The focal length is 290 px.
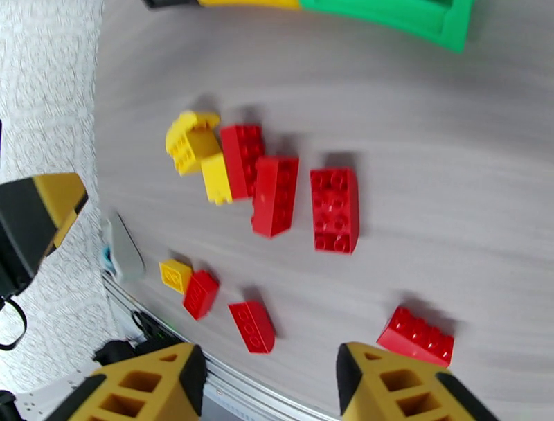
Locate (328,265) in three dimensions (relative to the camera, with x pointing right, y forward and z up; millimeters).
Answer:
(47, 247, -45)

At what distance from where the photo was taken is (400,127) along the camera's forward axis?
0.609 feet

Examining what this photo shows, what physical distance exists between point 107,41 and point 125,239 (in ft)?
1.306

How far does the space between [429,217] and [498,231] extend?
5.7cm

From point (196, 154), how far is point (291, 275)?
14.5 centimetres

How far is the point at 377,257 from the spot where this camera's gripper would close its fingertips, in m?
0.151

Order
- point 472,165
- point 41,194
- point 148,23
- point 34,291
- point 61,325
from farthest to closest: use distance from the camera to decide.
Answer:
point 61,325 → point 34,291 → point 148,23 → point 472,165 → point 41,194

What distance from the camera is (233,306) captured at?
0.983 ft

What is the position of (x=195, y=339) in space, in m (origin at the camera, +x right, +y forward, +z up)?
(-0.123, 0.413, -0.196)

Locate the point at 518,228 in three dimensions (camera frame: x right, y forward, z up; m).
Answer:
(0.170, 0.145, -0.010)

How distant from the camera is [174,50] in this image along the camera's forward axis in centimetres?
30.7

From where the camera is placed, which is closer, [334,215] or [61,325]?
[334,215]

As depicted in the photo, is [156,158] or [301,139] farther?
[156,158]

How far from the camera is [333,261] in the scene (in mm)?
243

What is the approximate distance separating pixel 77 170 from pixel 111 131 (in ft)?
0.672

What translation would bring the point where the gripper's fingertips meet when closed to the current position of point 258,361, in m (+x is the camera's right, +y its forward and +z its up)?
(-0.022, 0.243, -0.138)

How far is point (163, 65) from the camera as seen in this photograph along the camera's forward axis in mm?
325

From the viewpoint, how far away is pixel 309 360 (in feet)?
0.929

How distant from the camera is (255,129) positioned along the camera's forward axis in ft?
0.810

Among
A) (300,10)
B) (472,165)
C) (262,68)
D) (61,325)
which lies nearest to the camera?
(472,165)

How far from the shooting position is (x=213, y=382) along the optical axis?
417 millimetres

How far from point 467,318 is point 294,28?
0.915 ft

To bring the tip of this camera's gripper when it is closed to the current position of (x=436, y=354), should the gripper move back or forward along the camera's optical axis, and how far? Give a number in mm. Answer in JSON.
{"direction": "forward", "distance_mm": 80}

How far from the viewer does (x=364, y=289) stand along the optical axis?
230 millimetres

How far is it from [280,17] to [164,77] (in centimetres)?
18.3

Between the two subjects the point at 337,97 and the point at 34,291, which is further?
the point at 34,291

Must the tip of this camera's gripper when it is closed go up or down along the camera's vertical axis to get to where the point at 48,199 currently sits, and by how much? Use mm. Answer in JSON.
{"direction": "up", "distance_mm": 57}
